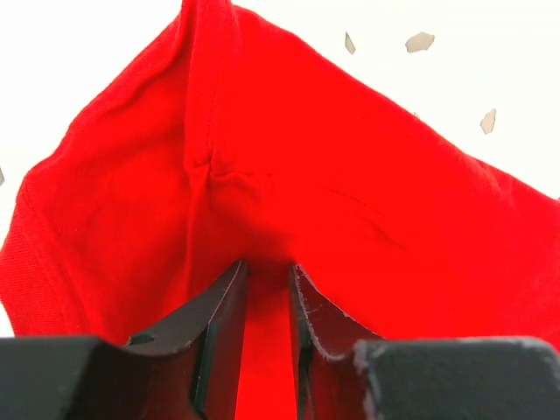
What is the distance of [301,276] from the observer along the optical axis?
0.124m

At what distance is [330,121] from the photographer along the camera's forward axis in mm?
133

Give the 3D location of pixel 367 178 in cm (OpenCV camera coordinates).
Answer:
(3.4, -1.4, 14.1)

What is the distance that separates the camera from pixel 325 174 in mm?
138

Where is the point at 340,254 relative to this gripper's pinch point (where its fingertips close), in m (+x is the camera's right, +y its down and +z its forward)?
(0.032, -0.006, 0.000)

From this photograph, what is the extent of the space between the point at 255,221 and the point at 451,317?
11.1 centimetres

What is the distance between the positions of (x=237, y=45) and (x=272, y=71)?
0.015 metres

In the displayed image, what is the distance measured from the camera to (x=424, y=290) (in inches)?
6.35

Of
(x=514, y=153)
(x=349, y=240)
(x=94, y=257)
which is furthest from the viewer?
(x=514, y=153)

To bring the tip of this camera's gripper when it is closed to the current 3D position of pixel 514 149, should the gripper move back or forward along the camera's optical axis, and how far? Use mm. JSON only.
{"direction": "forward", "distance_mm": 19}

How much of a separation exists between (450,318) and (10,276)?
7.41 inches

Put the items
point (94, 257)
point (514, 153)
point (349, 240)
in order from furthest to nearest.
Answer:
1. point (514, 153)
2. point (349, 240)
3. point (94, 257)

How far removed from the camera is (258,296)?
0.486 feet

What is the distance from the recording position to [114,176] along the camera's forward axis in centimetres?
12.2

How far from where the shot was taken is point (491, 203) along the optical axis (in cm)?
15.3

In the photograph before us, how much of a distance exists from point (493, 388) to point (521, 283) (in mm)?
172

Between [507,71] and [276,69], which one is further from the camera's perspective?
[507,71]

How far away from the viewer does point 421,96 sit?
0.149 meters

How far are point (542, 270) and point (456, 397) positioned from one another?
18.3 centimetres

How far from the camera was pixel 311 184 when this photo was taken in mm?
138

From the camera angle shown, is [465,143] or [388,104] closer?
[388,104]

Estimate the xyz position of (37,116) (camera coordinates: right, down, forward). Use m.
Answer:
(-0.089, -0.034, 0.120)

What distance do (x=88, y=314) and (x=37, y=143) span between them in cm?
6.5

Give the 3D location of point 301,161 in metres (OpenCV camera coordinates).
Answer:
(0.006, -0.020, 0.135)

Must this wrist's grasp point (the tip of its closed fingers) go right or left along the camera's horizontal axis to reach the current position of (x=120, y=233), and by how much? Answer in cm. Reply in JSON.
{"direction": "left", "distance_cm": 5.4}

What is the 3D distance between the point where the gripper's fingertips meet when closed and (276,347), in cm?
3.8
